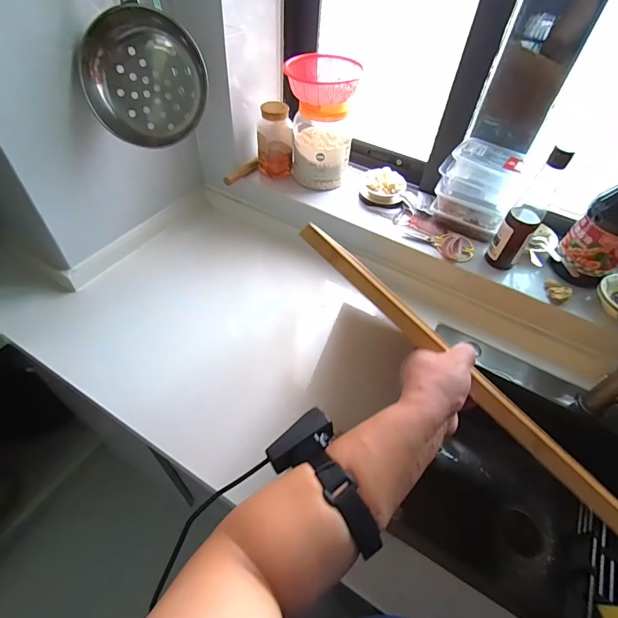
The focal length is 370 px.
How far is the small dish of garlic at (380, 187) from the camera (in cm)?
94.7
